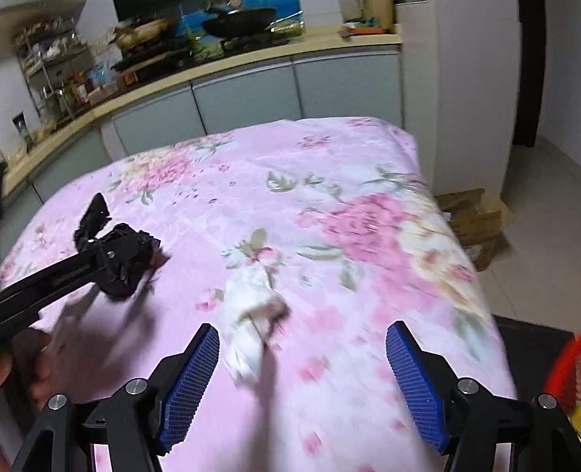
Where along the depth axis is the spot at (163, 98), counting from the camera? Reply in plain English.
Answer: I'd estimate 92.8 centimeters.
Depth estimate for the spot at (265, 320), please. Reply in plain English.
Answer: 17.1 centimeters, roughly.
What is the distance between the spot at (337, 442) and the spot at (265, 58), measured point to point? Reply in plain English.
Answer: Best guess: 103.4 centimeters.
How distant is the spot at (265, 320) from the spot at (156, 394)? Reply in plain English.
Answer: My estimate is 10.4 centimeters.
